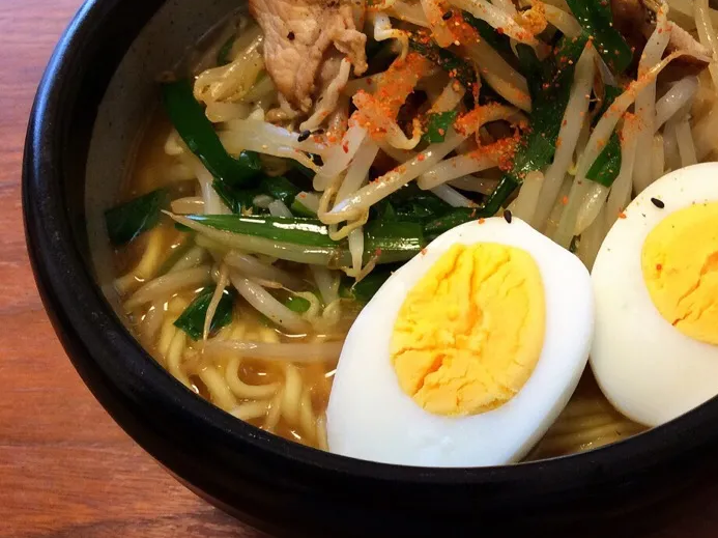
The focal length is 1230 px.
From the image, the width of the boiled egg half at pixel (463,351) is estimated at 4.0 centimeters.
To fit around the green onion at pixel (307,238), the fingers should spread 0.8 centimeters.
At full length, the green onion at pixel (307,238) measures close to 5.1 centimeters.
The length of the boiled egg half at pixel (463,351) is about 5.7 centimeters.
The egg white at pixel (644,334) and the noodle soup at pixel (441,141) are 5.8 centimeters apart.
